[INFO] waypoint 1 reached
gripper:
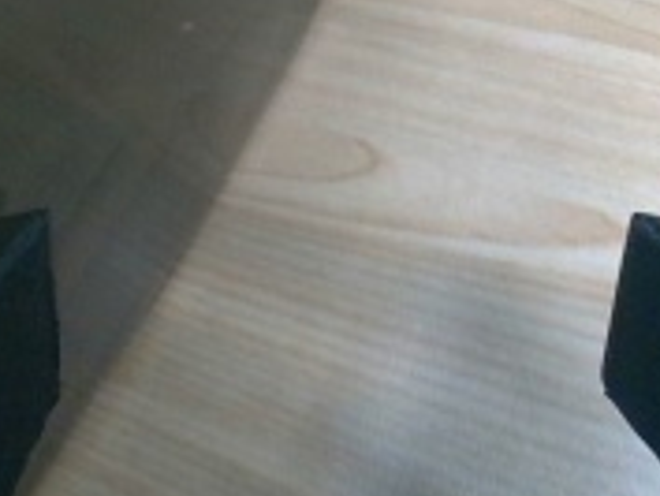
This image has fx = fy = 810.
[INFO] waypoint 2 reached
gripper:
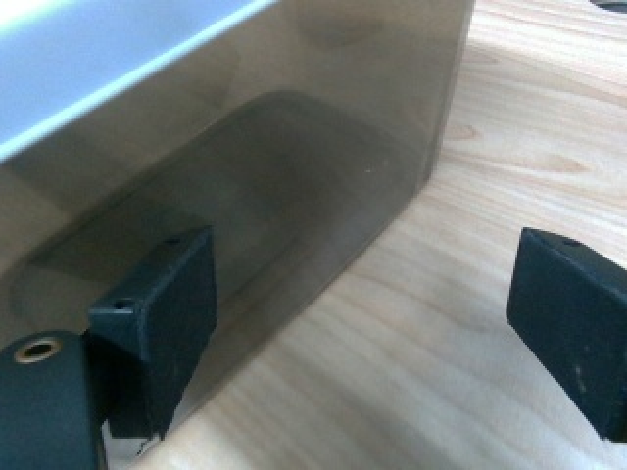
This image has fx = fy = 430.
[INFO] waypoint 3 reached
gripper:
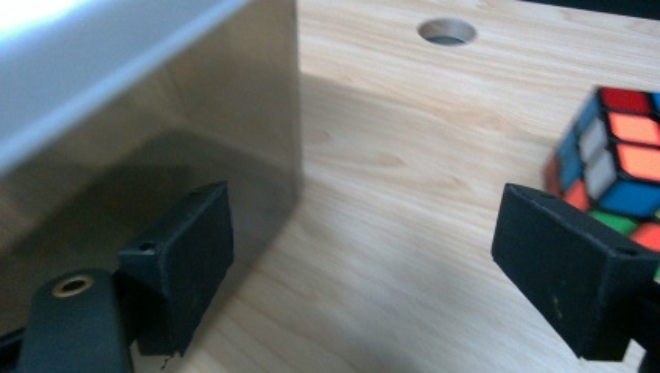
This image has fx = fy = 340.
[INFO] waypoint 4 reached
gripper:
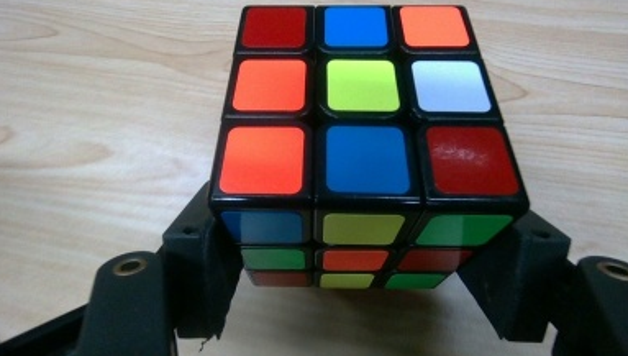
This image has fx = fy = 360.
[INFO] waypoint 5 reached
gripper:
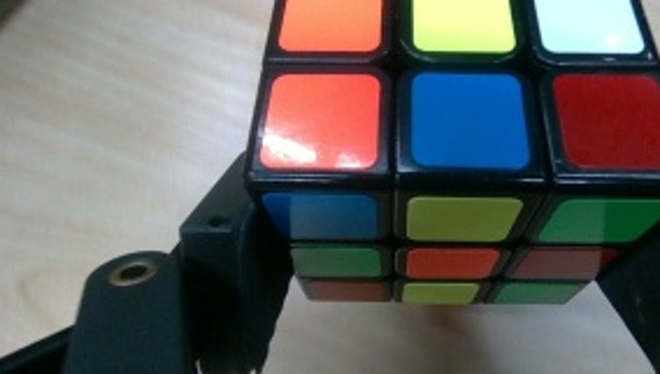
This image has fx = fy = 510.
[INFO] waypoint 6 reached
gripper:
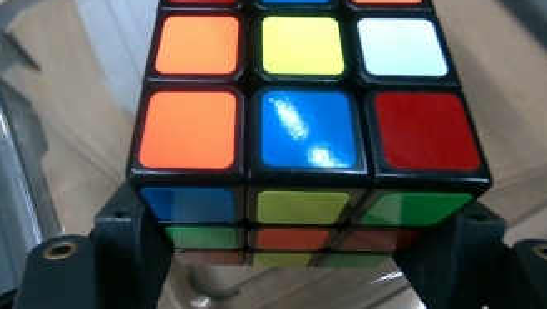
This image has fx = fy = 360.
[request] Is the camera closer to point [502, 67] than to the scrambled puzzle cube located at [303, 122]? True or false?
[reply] false
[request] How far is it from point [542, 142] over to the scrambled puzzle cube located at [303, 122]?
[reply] ~289 millimeters
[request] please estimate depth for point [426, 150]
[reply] ~64 millimeters
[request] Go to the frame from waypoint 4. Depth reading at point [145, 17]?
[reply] ~186 millimeters
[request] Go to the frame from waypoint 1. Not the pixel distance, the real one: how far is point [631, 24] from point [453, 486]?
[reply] ~120 millimeters
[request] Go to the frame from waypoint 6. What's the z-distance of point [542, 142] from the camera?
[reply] ~281 millimeters
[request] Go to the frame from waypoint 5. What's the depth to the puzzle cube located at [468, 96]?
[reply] ~60 millimeters
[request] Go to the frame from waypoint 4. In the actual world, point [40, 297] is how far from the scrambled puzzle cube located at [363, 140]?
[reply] ~127 millimeters
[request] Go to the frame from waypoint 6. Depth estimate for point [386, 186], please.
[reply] ~62 millimeters
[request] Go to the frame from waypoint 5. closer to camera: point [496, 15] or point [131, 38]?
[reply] point [496, 15]
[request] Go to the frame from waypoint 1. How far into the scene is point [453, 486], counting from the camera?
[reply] ~136 millimeters
